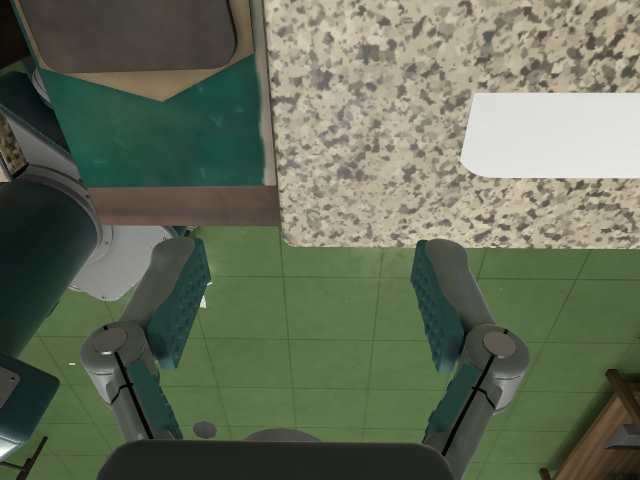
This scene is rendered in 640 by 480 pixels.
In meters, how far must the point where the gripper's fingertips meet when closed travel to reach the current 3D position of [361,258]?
1.250

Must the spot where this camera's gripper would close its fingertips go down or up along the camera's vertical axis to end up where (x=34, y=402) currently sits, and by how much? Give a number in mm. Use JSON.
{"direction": "down", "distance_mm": 169}

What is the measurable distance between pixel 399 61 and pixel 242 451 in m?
0.278

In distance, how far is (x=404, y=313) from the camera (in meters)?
1.515

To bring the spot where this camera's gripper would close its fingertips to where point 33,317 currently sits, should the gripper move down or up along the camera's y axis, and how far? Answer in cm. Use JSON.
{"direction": "down", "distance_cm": 9.6}

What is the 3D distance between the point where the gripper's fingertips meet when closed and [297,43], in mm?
199

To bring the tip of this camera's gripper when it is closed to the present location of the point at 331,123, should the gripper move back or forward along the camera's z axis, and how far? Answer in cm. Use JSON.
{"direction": "forward", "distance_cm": 18.0}

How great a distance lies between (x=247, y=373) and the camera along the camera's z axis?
175.7 centimetres

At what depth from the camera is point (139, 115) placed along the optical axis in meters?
0.330

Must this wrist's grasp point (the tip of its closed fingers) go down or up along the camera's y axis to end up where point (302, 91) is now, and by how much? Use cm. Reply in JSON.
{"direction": "up", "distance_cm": 10.9}

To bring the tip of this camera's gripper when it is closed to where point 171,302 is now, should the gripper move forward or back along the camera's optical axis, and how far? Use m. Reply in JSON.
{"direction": "back", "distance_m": 0.021}

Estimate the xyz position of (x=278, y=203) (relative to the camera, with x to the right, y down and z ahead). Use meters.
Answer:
(-0.034, -0.030, 0.348)

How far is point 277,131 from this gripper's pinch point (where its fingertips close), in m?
0.206

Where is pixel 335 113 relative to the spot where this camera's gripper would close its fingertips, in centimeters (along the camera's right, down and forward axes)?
(1.4, -9.7, 17.5)

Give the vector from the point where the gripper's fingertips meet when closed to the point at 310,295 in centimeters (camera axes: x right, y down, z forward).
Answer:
(-3.0, 18.6, 134.9)

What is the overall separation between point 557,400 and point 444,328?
211.7cm

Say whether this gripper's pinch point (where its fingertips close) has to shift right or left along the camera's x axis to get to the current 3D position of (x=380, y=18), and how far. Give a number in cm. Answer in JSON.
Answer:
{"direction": "right", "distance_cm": 4.0}

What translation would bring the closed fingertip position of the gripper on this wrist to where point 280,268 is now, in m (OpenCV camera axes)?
(-0.128, 0.087, 1.275)

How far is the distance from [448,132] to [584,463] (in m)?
2.308

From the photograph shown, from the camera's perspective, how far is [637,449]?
6.143 feet
